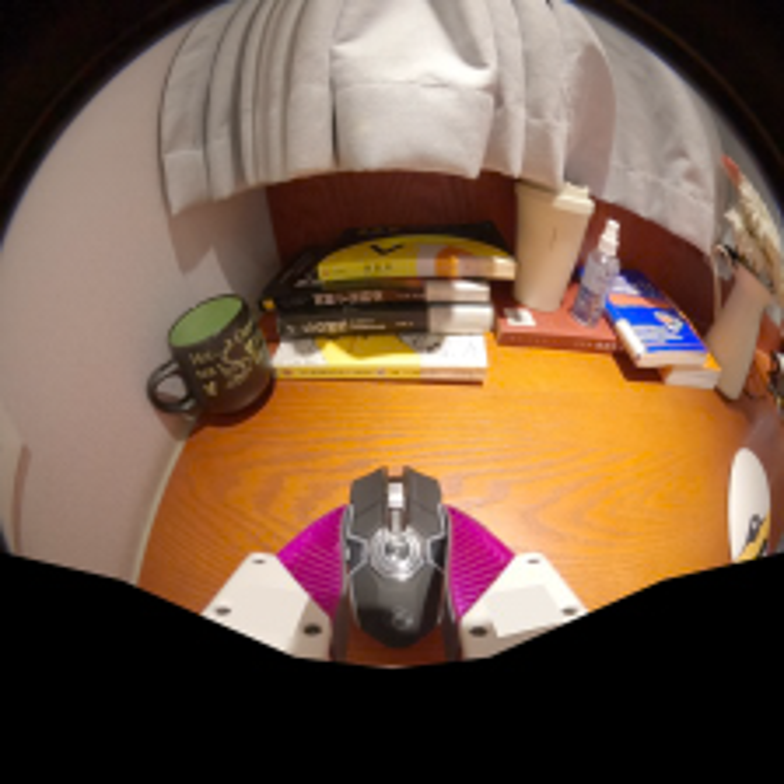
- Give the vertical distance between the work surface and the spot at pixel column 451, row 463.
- Approximately 0.0cm
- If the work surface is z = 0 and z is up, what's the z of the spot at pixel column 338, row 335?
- Approximately 3.0cm
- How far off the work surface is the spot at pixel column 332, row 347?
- Approximately 2.5cm
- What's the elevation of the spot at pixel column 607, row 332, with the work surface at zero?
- Approximately 2.4cm
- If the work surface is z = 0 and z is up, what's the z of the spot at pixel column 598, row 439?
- Approximately 0.0cm
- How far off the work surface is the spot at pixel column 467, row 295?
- Approximately 6.8cm
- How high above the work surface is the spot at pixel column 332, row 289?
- Approximately 7.2cm
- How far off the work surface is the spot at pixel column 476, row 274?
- Approximately 8.2cm
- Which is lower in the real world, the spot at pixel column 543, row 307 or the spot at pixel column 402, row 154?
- The spot at pixel column 543, row 307
